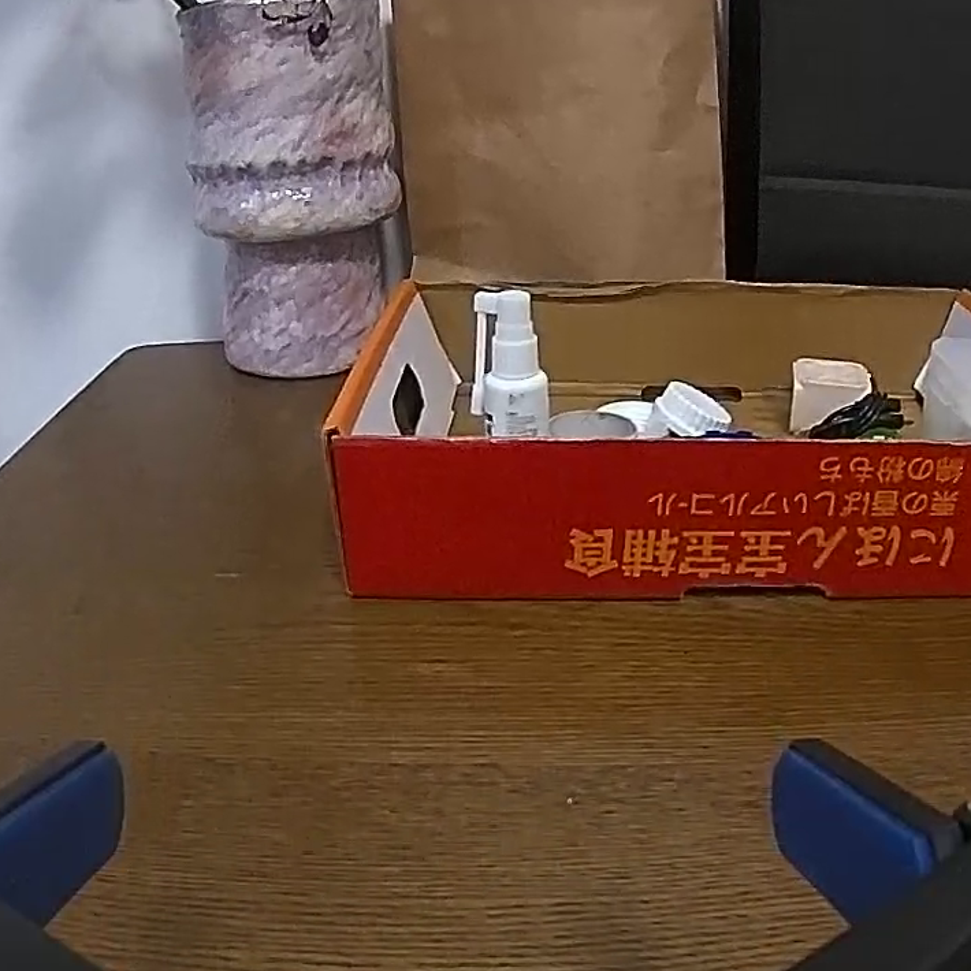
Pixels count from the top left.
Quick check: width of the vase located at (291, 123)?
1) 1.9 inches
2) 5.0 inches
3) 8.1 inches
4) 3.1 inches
2
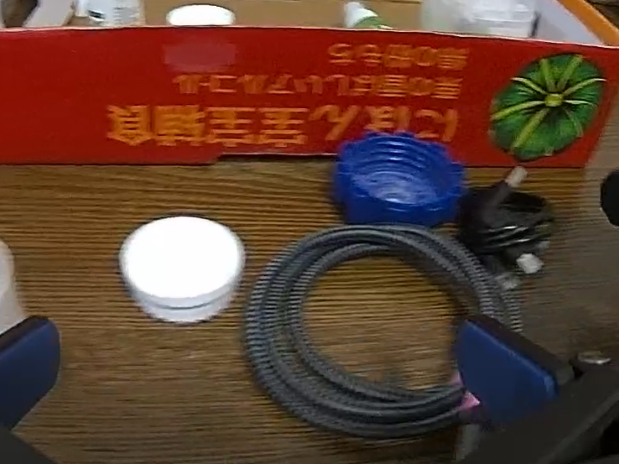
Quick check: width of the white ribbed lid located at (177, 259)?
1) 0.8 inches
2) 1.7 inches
2
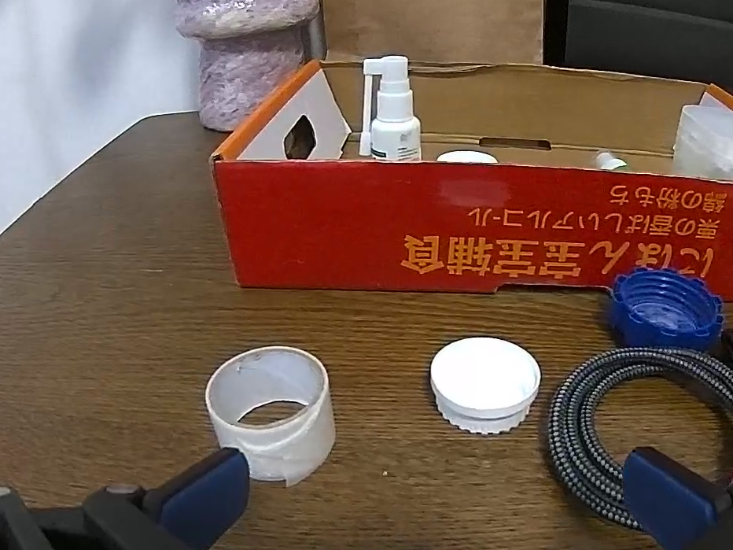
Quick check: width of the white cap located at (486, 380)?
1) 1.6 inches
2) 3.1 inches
1
